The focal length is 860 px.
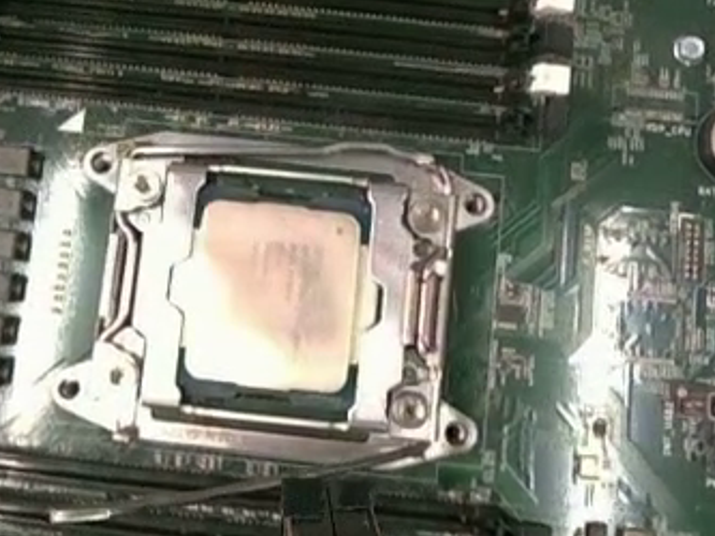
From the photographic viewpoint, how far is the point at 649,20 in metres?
0.223

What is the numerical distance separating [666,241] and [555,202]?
1.15 inches

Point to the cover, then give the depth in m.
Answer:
[421,256], 0.209 m

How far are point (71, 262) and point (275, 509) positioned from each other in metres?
0.077

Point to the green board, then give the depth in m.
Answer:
(623, 288), 0.218 m

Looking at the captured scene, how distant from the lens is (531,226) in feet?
0.711

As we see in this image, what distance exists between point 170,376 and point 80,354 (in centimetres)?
2.4

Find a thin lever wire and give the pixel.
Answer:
(217, 485)

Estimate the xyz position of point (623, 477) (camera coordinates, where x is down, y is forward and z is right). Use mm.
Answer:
(49, 215, 63)

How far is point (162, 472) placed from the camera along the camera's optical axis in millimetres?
203

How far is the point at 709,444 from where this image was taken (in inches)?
8.55

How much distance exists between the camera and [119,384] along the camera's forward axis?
20.1 centimetres

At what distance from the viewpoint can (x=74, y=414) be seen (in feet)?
0.668

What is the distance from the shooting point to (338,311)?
0.203 meters

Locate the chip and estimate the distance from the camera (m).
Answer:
(275, 288), 0.202 m

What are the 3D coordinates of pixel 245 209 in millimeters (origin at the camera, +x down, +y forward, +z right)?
(-14, 203, -27)

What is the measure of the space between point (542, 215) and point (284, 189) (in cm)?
6.4

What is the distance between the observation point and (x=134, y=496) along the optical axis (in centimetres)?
20.3
